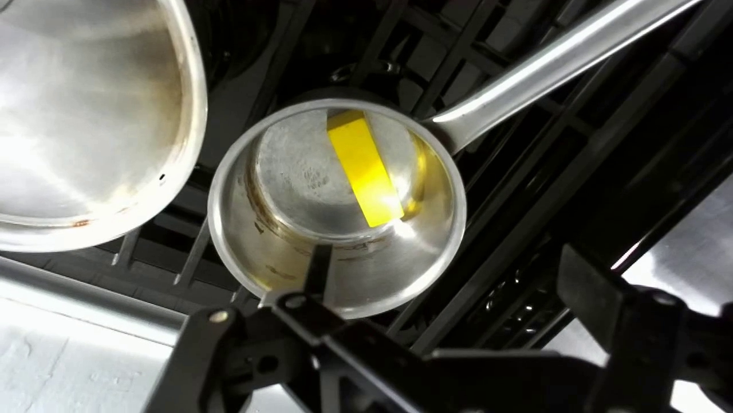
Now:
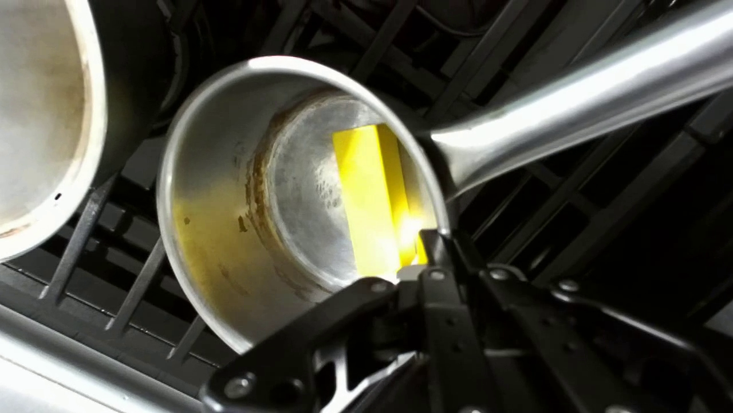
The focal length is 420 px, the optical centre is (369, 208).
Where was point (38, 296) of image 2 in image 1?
[110, 263]
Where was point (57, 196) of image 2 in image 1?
[161, 177]
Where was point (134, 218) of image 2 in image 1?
hidden
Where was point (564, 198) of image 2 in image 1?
[565, 124]
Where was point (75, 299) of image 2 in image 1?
[144, 262]
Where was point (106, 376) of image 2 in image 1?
[171, 324]
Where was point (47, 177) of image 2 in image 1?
[153, 162]
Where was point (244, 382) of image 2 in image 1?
on the gripper
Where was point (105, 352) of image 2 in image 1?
[164, 305]
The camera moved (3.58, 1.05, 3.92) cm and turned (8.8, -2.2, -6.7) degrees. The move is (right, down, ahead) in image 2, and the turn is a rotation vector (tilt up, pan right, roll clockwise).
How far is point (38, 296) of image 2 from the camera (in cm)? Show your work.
Same point in image 1: (110, 263)
Lens distortion: small
With the camera's turn undone = (110, 263) rotated by (-8.8, 2.2, 6.7) degrees = (117, 298)
Disparity in x = 117 - 38 = 79 px
Pixels from centre = 117 - 369 = -252 px
Depth = (focal length * move right - pixels from centre * move ahead) / disparity = (420 * 3.58 - (-252) * 3.92) / 79 = (1503.6 - (-987.84)) / 79 = 2491.44 / 79 = 31.5 cm
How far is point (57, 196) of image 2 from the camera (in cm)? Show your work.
Same point in image 1: (161, 177)
Lens distortion: small
With the camera's turn undone = (161, 177) rotated by (-8.8, 2.2, 6.7) degrees = (183, 219)
Disparity in x = 183 - 57 = 126 px
Pixels from centre = 183 - 369 = -186 px
Depth = (focal length * move right - pixels from centre * move ahead) / disparity = (420 * 3.58 - (-186) * 3.92) / 126 = (1503.6 - (-729.12)) / 126 = 2232.72 / 126 = 17.7 cm
